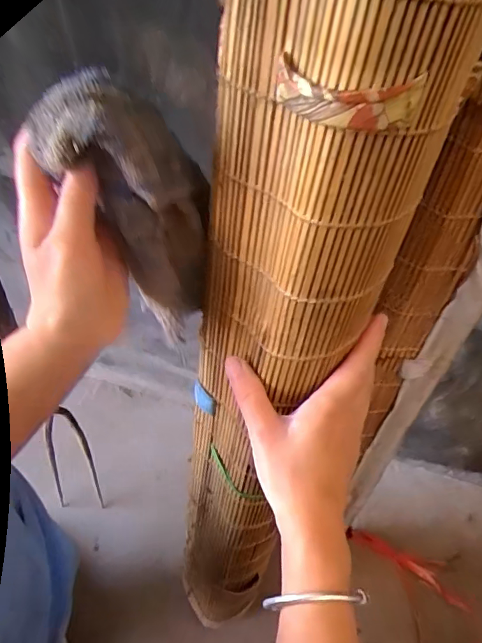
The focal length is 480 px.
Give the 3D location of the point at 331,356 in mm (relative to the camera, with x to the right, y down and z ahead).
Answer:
(61, 24, 322)

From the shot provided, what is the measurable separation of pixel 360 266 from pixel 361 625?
680 mm

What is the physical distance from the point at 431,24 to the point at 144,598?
2.697 ft

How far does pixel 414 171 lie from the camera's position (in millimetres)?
242

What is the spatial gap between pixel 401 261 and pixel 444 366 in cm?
13.0

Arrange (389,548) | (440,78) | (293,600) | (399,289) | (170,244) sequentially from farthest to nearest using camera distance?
(389,548)
(399,289)
(170,244)
(293,600)
(440,78)

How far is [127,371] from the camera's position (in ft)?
2.730

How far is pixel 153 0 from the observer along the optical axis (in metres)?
0.327

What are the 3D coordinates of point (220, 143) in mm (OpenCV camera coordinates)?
(-12, -103, 276)

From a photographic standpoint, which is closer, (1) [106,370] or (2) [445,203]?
(2) [445,203]

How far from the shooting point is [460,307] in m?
0.399

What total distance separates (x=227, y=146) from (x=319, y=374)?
0.159 meters

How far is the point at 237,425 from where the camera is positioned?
399 mm

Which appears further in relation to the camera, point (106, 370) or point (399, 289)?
point (106, 370)

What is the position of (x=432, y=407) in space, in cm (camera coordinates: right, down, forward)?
(27.6, 12.5, 69.0)

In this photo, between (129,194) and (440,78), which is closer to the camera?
(440,78)

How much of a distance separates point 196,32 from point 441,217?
0.731 ft

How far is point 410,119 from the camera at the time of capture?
0.211m

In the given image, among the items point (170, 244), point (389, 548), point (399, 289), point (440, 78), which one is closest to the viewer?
point (440, 78)

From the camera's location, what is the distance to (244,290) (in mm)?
321

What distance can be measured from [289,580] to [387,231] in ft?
0.705

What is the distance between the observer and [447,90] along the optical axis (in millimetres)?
220

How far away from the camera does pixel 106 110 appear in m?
0.246
